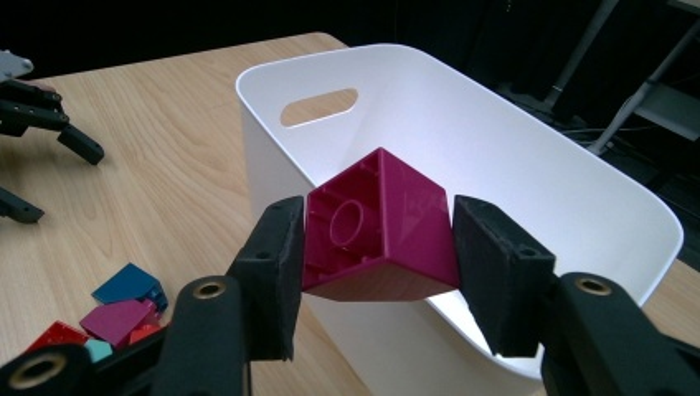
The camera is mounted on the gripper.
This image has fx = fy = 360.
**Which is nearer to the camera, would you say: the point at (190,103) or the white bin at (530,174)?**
Going with the white bin at (530,174).

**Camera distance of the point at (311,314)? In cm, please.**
The point at (311,314) sits about 28.8 cm away.

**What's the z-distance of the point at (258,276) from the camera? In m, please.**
It's about 0.068 m away.

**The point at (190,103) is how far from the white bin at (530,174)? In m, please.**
About 0.406 m apart.

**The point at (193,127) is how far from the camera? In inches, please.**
16.9 in from the camera.

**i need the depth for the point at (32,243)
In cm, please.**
29.4 cm, roughly.

